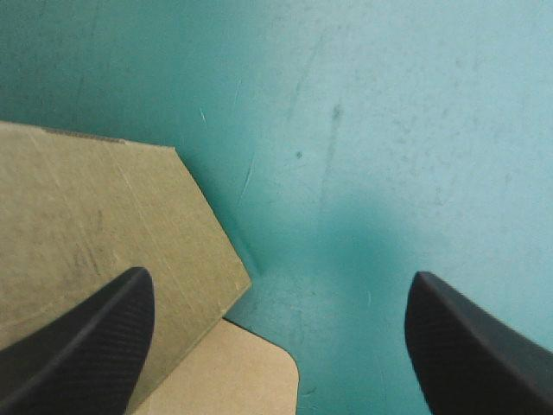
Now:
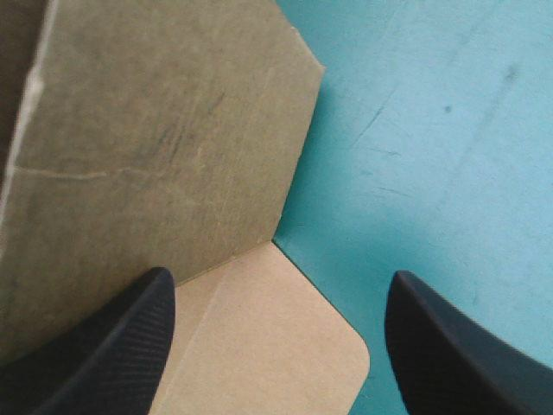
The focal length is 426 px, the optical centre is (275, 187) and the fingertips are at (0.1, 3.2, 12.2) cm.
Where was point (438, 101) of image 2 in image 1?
[290, 151]
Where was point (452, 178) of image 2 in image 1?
[320, 207]
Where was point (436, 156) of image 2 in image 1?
[303, 194]
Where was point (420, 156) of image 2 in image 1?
[291, 198]
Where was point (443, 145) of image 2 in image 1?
[305, 184]
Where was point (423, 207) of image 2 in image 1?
[307, 238]
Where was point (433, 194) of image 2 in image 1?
[311, 225]
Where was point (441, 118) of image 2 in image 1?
[297, 163]
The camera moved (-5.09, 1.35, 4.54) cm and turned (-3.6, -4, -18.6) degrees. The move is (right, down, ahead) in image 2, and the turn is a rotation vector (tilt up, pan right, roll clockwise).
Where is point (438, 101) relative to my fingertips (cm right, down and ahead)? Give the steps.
In image 1: (290, 151)
Lens distortion: small
Without the rotation = (290, 151) rotated by (3.6, 4, 18.6) degrees = (335, 136)
Parallax in x = 335 − 438 = -103 px
Pixels from centre = 335 − 275 = 60 px
Depth = (focal length × move right − pixels from centre × move ahead) / parallax = (426 × (-5.09) − 60 × 4.54) / (-103) = (-2168.34 − 272.4) / (-103) = -2440.74 / (-103) = 23.7 cm
Right of the camera = (x − centre x) × depth / focal length = (438 − 275) × 23.7 / 426 = 9.1 cm
Down from the camera = (y − centre y) × depth / focal length = (101 − 187) × 23.7 / 426 = -4.8 cm
From the fingertips = (right, down, depth) − fingertips = (9.1, -4.8, 23.7) − (0.1, 3.2, 12.2) = (9.0, -8.0, 11.5) cm
If I closed now, would that point be between the fingertips? no
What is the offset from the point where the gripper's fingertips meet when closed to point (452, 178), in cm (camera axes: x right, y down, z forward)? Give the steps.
In image 1: (320, 207)
Lens distortion: small
Without the rotation = (320, 207) rotated by (3.6, 4, 18.6) degrees = (345, 199)
Parallax in x = 345 − 452 = -107 px
Pixels from centre = 345 − 275 = 70 px
Depth = (focal length × move right − pixels from centre × move ahead) / parallax = (426 × (-5.09) − 70 × 4.54) / (-107) = (-2168.34 − 317.8) / (-107) = -2486.14 / (-107) = 23.2 cm
Right of the camera = (x − centre x) × depth / focal length = (452 − 275) × 23.2 / 426 = 9.6 cm
Down from the camera = (y − centre y) × depth / focal length = (178 − 187) × 23.2 / 426 = -0.5 cm
From the fingertips = (right, down, depth) − fingertips = (9.6, -0.5, 23.2) − (0.1, 3.2, 12.2) = (9.5, -3.7, 11.0) cm
If I closed now, would that point be between the fingertips? no
